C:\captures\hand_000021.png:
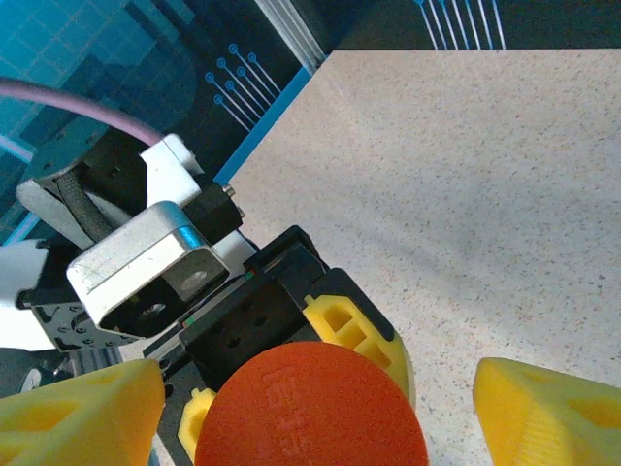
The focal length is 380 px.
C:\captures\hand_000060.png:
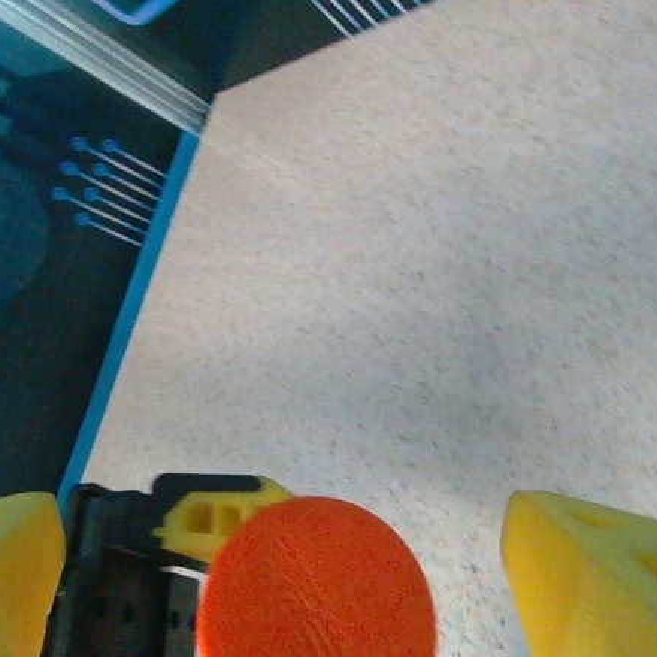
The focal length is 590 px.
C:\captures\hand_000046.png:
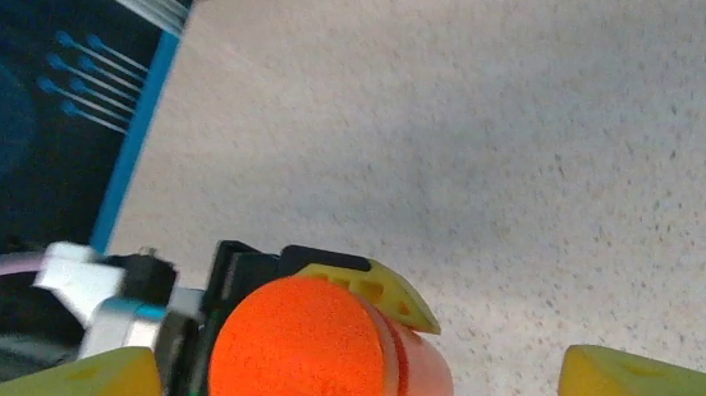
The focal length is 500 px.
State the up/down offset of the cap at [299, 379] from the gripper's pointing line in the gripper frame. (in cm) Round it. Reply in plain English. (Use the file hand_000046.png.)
From the hand camera's perspective, the cap at [299, 379] is offset from the gripper centerline by 3 cm down.

